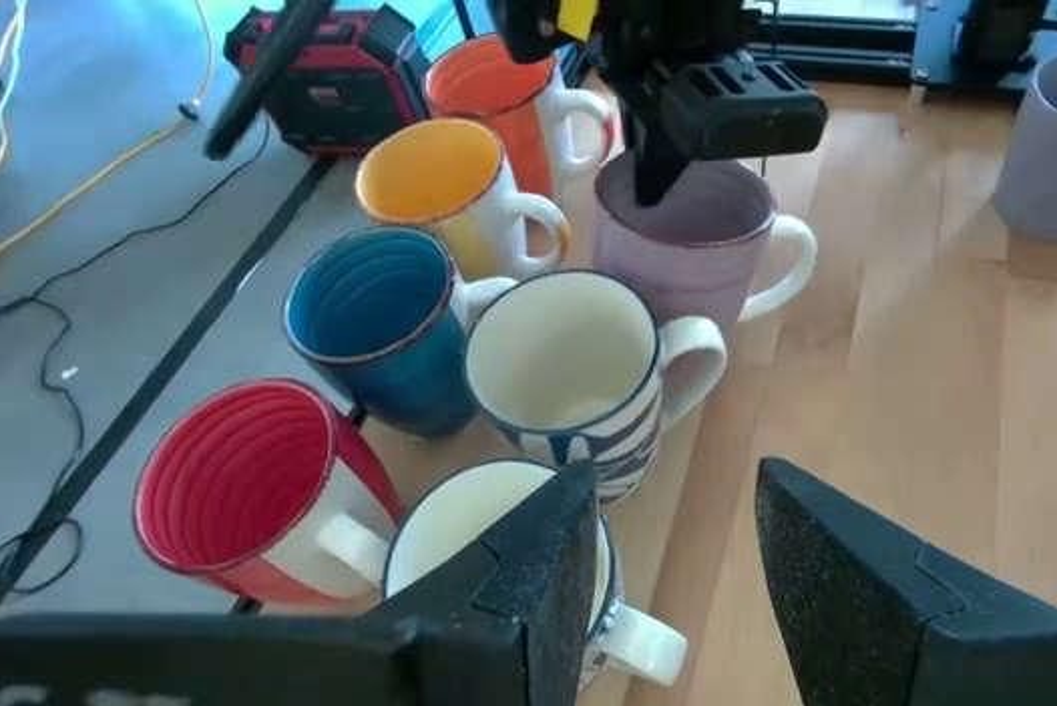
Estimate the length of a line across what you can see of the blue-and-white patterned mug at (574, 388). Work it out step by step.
Actual size ≈ 8.3 cm
Edge pixels: (532, 457), (633, 293)
Apparent size = √((633 − 532)² + (457 − 293)²) = 193 px
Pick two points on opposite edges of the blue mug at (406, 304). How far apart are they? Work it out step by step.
Actual size ≈ 8.9 cm
Edge pixels: (355, 401), (440, 243)
Apparent size = √((440 − 355)² + (401 − 243)²) = 179 px
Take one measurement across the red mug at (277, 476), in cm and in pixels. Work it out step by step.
Actual size ≈ 8.8 cm
Edge pixels: (236, 594), (309, 389)
Apparent size = √((309 − 236)² + (594 − 389)²) = 218 px
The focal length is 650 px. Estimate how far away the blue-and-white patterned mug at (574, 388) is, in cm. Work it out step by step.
Distance from the camera = focal length × actual size ÷ apparent size = 650 × 8.3 ÷ 193 = 28.0 cm
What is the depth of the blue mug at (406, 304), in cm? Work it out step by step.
Distance from the camera = focal length × actual size ÷ apparent size = 650 × 8.9 ÷ 179 = 32.3 cm
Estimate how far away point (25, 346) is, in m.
1.777
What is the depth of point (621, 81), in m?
0.286
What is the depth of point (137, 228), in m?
2.005
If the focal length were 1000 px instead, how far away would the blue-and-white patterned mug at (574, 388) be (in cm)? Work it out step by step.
Distance from the camera = focal length × actual size ÷ apparent size = 1000 × 8.3 ÷ 193 = 43.0 cm
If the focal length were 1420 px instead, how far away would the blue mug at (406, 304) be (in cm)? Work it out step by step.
Distance from the camera = focal length × actual size ÷ apparent size = 1420 × 8.9 ÷ 179 = 70.6 cm
